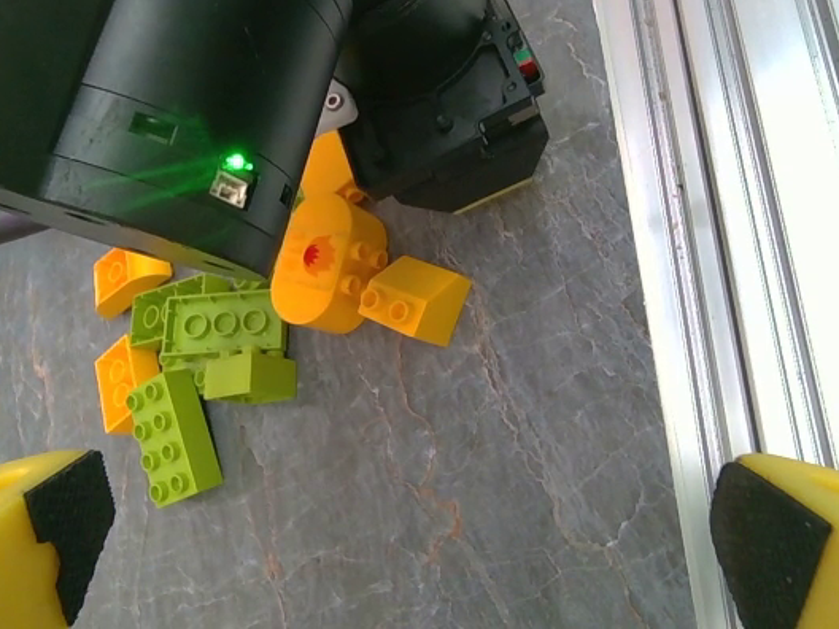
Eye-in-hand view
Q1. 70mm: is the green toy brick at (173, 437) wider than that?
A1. No.

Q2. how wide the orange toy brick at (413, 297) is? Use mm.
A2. 41

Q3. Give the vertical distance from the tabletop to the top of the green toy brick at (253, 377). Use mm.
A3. 32

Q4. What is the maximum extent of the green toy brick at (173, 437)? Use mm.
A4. 62

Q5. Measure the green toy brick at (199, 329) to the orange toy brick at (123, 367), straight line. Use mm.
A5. 71

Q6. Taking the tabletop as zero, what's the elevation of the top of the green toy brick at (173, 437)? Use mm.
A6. 35

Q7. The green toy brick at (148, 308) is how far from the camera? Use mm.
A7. 364

